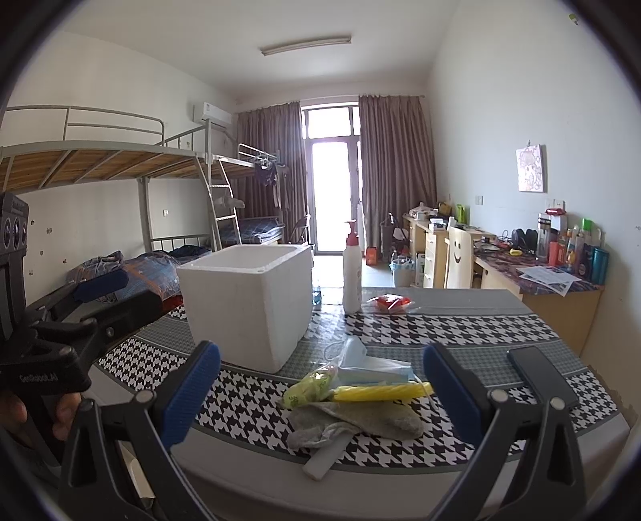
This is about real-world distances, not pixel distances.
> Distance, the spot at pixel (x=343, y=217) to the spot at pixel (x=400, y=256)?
4.9 feet
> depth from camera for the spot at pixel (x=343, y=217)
13.4 feet
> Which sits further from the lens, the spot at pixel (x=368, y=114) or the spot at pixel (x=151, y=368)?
the spot at pixel (x=368, y=114)
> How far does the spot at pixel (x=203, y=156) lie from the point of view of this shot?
6.0 feet
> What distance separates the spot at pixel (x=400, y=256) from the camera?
9.7 feet
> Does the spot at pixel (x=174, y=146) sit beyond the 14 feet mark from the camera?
no
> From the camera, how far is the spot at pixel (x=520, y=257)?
3.1 feet
